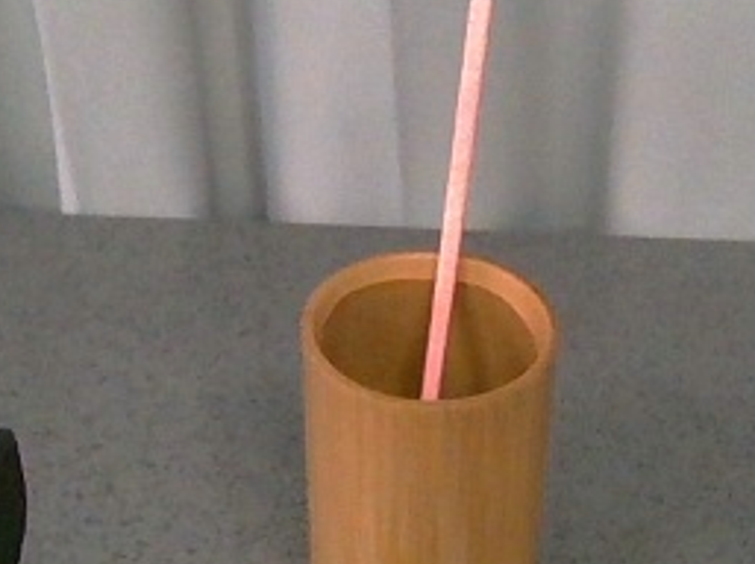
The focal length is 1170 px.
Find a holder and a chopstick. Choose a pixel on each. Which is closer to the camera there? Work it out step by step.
Holder: pixel (430, 468), depth ≈ 34.7 cm
Chopstick: pixel (459, 192), depth ≈ 39.6 cm
Depths: 34.7 < 39.6
Closer: holder
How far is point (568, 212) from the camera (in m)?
0.697
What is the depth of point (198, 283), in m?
0.629
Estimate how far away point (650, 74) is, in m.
0.618
